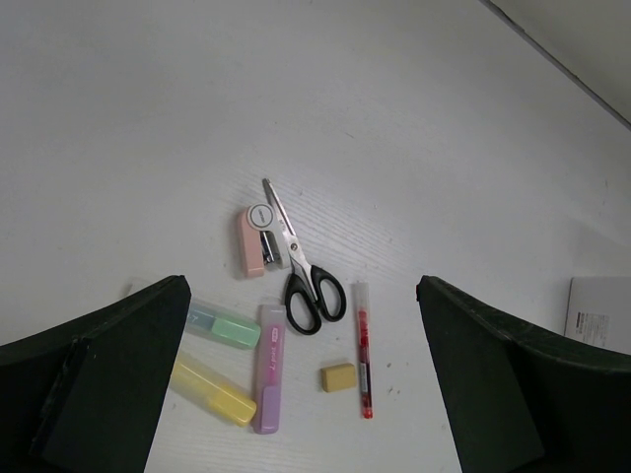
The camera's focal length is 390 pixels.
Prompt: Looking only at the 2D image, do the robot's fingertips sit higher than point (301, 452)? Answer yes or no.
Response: yes

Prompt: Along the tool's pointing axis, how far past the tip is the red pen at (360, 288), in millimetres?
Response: 138 mm

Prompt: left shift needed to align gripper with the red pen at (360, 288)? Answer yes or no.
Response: no

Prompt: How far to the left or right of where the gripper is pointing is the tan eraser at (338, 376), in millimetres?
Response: right by 26 mm

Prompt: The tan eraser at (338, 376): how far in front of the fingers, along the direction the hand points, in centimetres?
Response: 5.5 cm

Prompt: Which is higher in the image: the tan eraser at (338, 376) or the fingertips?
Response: the fingertips

